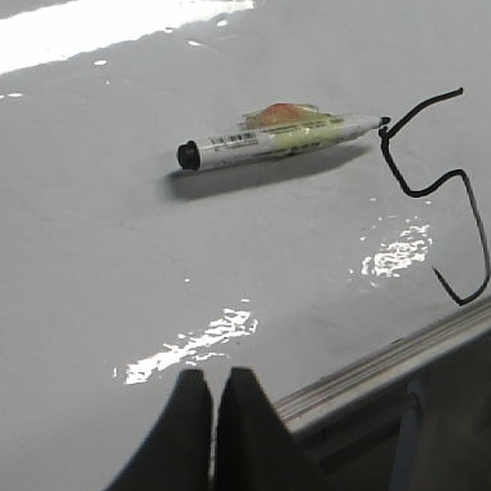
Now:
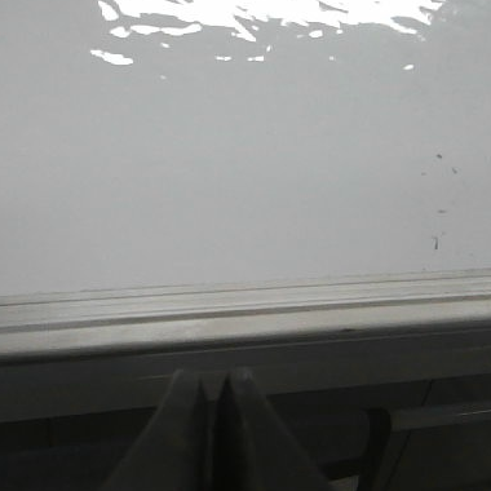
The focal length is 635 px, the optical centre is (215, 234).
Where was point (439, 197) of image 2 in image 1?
[232, 365]
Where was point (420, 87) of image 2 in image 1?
[198, 294]
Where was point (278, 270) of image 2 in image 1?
hidden
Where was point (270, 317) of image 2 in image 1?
out of view
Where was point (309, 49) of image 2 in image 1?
[114, 299]
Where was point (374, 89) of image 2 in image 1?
[167, 308]
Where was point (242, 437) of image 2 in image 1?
on the gripper
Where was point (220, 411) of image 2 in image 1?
on the gripper
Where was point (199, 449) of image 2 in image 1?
on the gripper
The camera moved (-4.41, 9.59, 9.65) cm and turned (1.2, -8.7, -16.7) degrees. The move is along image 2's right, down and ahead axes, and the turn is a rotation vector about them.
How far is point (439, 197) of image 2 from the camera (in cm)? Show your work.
In image 1: (232, 365)
Lens distortion: small
With the camera's turn undone = (232, 365) rotated by (-1.2, 8.7, 16.7) degrees = (287, 394)
Disparity in y = 394 − 197 = 197 px
Pixels from centre = 394 − 234 = 160 px
Depth = (focal length × move down − pixels from centre × move ahead) ÷ disparity = (635 × 9.59 − 160 × 9.65) ÷ 197 = (6089.65 − 1544) ÷ 197 = 4545.65 ÷ 197 = 23.1 cm
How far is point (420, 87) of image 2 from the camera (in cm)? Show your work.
In image 1: (198, 294)
Lens distortion: small
With the camera's turn undone = (198, 294) rotated by (-1.2, 8.7, 16.7) degrees = (275, 314)
Disparity in y = 314 − 87 = 227 px
Pixels from centre = 314 − 234 = 80 px
Depth = (focal length × move down − pixels from centre × move ahead) ÷ disparity = (635 × 9.59 − 80 × 9.65) ÷ 227 = (6089.65 − 772) ÷ 227 = 5317.65 ÷ 227 = 23.4 cm
